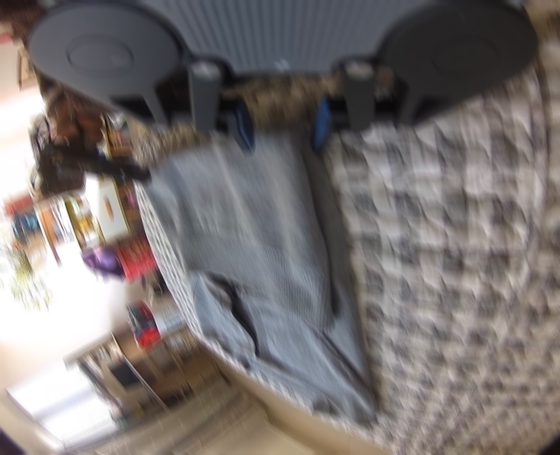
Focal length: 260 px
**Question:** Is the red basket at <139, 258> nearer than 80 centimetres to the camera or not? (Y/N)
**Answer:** N.

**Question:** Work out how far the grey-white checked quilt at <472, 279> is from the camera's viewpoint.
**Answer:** Roughly 12.6 centimetres.

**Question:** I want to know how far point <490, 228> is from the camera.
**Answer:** Roughly 11.0 centimetres.

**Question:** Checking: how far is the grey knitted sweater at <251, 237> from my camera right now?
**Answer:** Roughly 21.8 centimetres.

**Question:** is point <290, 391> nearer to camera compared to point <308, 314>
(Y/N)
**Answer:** N.

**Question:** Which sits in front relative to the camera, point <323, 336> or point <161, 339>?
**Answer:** Point <323, 336>.

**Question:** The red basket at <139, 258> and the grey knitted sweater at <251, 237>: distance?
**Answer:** Roughly 177.0 centimetres.

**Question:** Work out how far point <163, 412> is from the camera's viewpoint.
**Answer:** Roughly 176.6 centimetres.

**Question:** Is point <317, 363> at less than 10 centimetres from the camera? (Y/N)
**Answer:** N.

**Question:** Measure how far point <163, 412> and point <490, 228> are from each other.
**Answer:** Roughly 288.9 centimetres.

